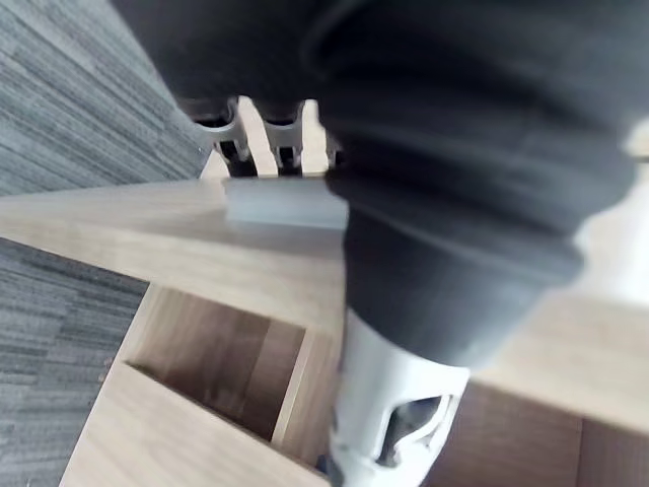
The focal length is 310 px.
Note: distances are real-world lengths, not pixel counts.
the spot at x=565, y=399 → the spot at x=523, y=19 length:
2 in
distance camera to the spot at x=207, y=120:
4 in
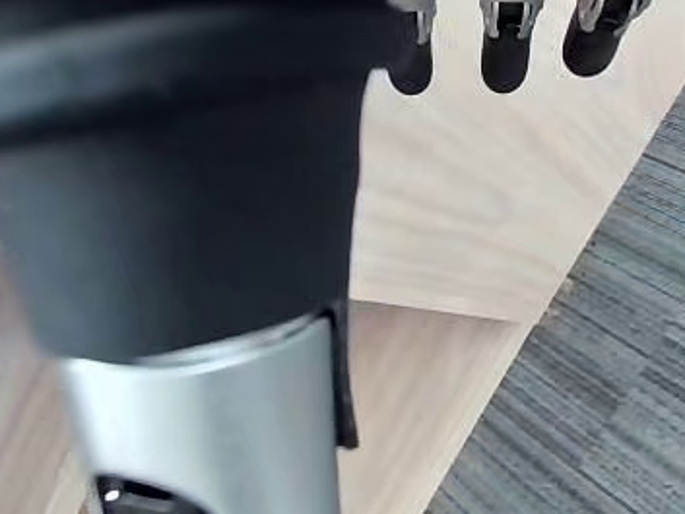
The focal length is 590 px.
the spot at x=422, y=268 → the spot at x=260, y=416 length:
12 in
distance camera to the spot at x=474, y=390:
24 in
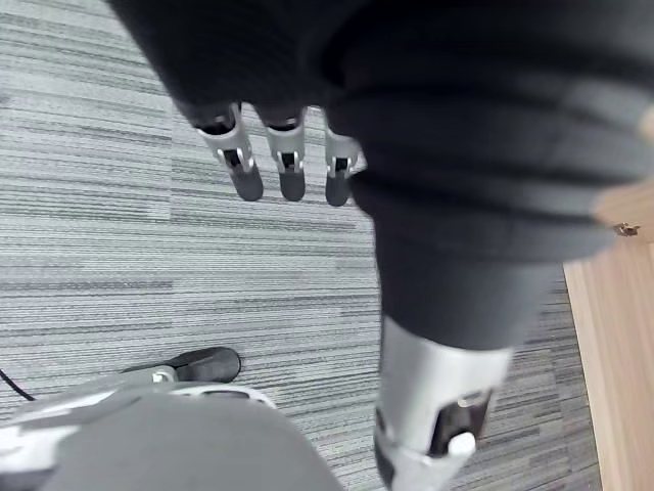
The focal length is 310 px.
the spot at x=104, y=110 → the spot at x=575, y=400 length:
51 in
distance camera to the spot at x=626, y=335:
34 in
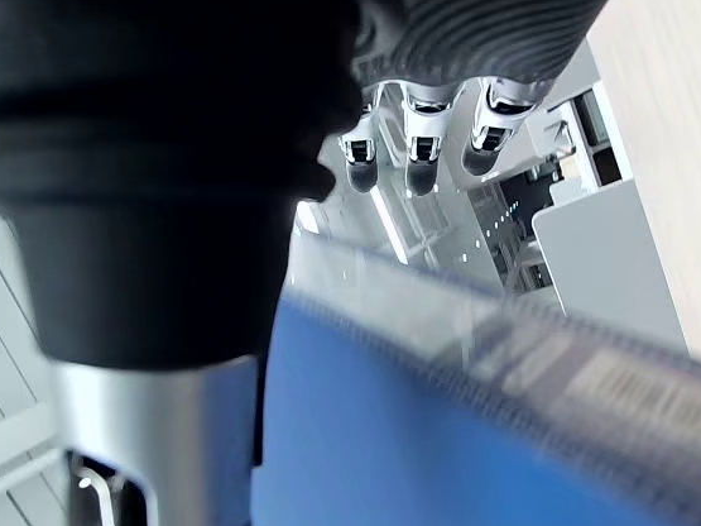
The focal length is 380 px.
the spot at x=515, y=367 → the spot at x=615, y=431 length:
1 in
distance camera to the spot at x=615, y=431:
3 in
